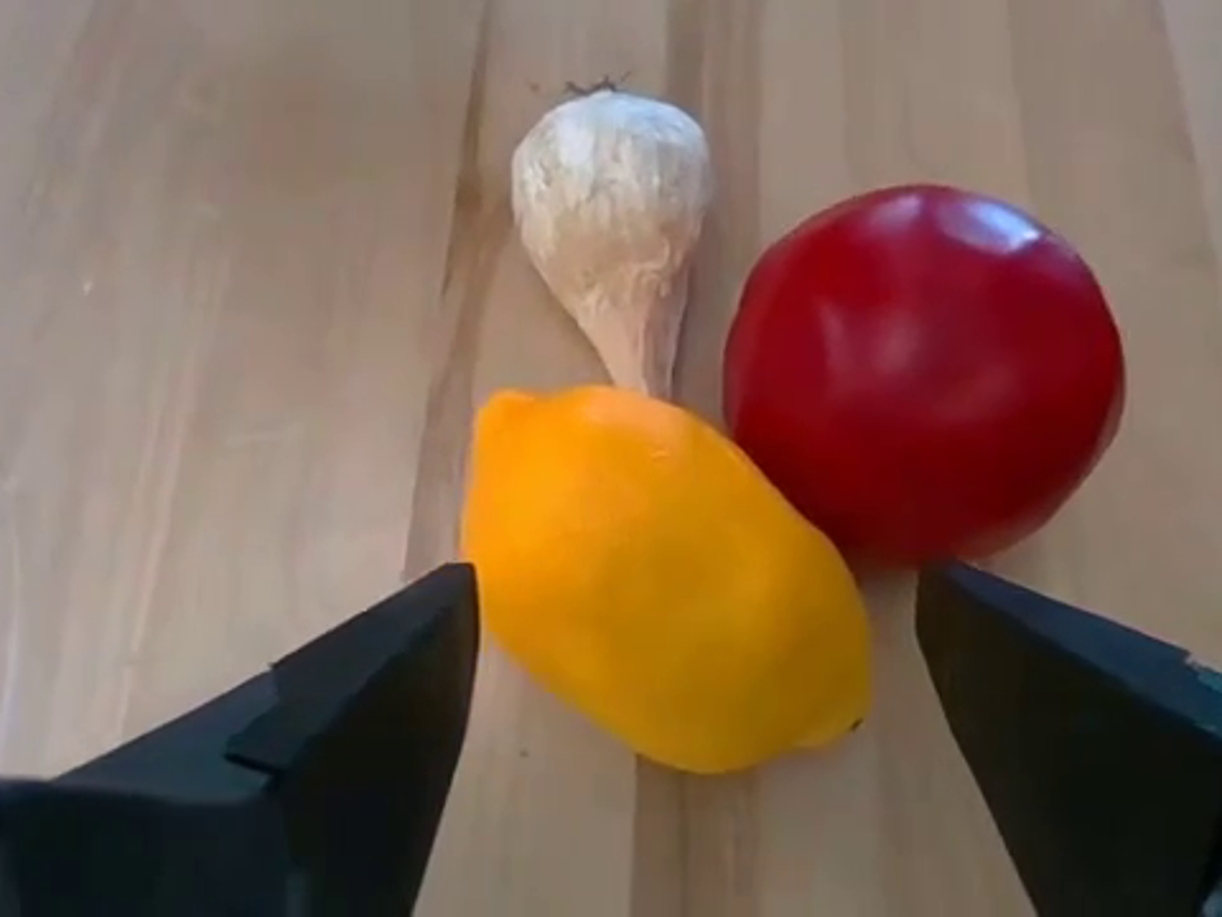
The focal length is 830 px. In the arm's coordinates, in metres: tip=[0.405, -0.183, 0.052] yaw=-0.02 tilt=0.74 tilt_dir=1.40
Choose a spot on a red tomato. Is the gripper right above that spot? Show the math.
Red tomato: pixel (925, 365)
Going straight down, the gripper lands at: (679, 624)
Gap right in the picture ≈ 0.037 m
Gap up in the picture ≈ 0.039 m
Picture right, in the arm's axes = (cos(yaw), sin(yaw)) = (cos(-0.02), sin(-0.02)) = (1.000, -0.020)
Picture up, in the arm's axes = (-sin(yaw), cos(yaw)) = (0.020, 1.000)
Move = gap right * picture right + gap up * picture up = 0.037 * (1.000, -0.020) + 0.039 * (0.020, 1.000) = (0.038, 0.038) m
New position = tip + move = (0.405, -0.183) + (0.038, 0.038) = (0.443, -0.145) m
Length of the move = sqrt(0.038^2 + 0.038^2) = 0.054 m
Lined up (within 0.02 m)? 0.054 >= 0.02, so no
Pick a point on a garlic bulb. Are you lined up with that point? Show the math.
Garlic bulb: pixel (612, 217)
Going straight down, the gripper lands at: (679, 624)
Gap right in the picture ≈ -0.009 m
Gap up in the picture ≈ 0.079 m
Picture right, in the arm's axes = (cos(yaw), sin(yaw)) = (cos(-0.02), sin(-0.02)) = (1.000, -0.020)
Picture up, in the arm's axes = (-sin(yaw), cos(yaw)) = (0.020, 1.000)
Move = gap right * picture right + gap up * picture up = -0.009 * (1.000, -0.020) + 0.079 * (0.020, 1.000) = (-0.007, 0.079) m
New position = tip + move = (0.405, -0.183) + (-0.007, 0.079) = (0.398, -0.104) m
Length of the move = sqrt((-0.007)^2 + 0.079^2) = 0.079 m
Lined up (within 0.02 m)? 0.079 >= 0.02, so no
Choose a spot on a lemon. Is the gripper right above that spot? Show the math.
Lemon: pixel (663, 574)
Going straight down, the gripper lands at: (679, 624)
Gap right in the picture ≈ -0.003 m
Gap up in the picture ≈ 0.007 m
Picture right, in the arm's axes = (cos(yaw), sin(yaw)) = (cos(-0.02), sin(-0.02)) = (1.000, -0.020)
Picture up, in the arm's axes = (-sin(yaw), cos(yaw)) = (0.020, 1.000)
Move = gap right * picture right + gap up * picture up = -0.003 * (1.000, -0.020) + 0.007 * (0.020, 1.000) = (-0.003, 0.007) m
New position = tip + move = (0.405, -0.183) + (-0.003, 0.007) = (0.402, -0.176) m
Length of the move = sqrt((-0.003)^2 + 0.007^2) = 0.008 m
Lined up (within 0.02 m)? 0.008 < 0.02, so yes
